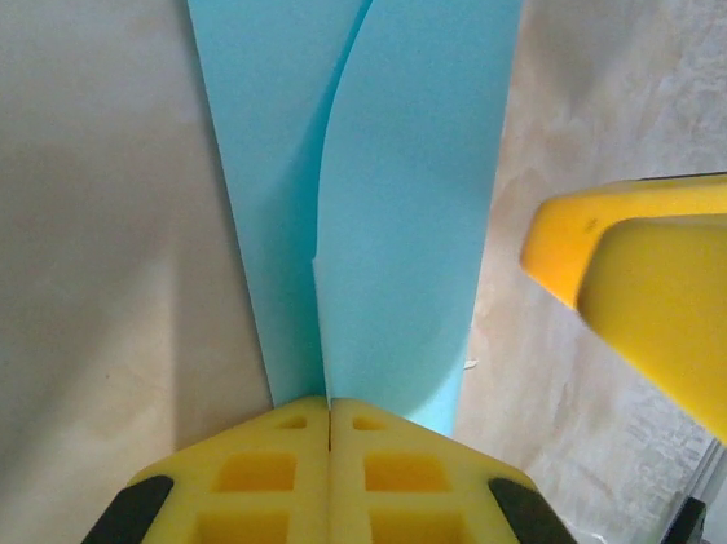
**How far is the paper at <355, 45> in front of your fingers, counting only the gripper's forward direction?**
Approximately 0.020 m.

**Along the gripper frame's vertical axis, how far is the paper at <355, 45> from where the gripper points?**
Up by 0.064 m.

